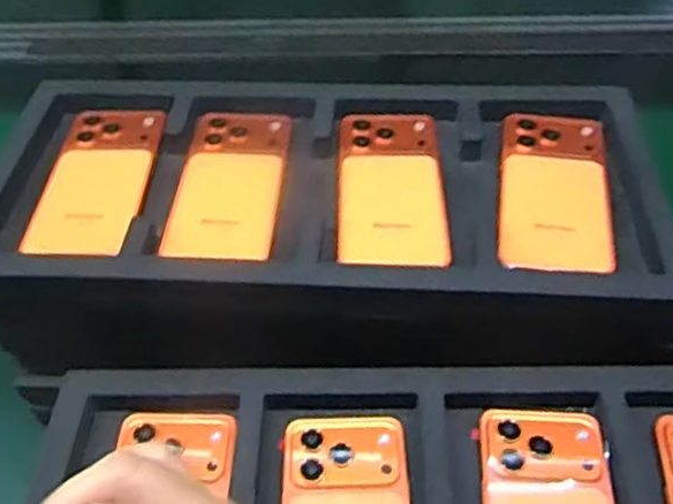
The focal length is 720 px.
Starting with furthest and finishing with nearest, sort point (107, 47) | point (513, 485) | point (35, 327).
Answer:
point (107, 47) → point (35, 327) → point (513, 485)

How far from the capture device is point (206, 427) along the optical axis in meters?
0.467

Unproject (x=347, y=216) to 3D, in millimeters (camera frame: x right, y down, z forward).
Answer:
(8, -25, 506)

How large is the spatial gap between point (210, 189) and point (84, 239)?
97 mm

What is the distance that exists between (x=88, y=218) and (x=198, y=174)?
8.8 centimetres

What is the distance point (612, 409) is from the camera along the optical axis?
18.31 inches

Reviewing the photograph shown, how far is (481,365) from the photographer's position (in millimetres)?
475

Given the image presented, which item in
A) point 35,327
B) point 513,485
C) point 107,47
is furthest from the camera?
point 107,47

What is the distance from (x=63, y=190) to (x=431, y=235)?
0.272 metres

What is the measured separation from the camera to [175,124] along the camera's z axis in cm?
57.9

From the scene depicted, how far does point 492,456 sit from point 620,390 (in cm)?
9.6

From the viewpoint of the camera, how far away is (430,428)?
0.457m

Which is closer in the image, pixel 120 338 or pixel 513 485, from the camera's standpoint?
pixel 513 485

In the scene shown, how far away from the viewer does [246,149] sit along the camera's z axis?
22.25 inches

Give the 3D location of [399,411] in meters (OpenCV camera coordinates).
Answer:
(0.041, 0.105, 0.473)

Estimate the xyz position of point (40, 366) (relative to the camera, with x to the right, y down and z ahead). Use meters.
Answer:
(-0.220, 0.085, 0.536)

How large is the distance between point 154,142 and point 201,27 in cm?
53.8

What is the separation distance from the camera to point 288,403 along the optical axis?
0.477 metres

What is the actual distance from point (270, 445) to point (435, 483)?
0.347 ft

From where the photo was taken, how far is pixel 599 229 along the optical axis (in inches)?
19.15

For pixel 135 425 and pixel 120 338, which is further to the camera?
pixel 120 338

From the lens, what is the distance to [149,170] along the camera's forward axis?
0.549 m
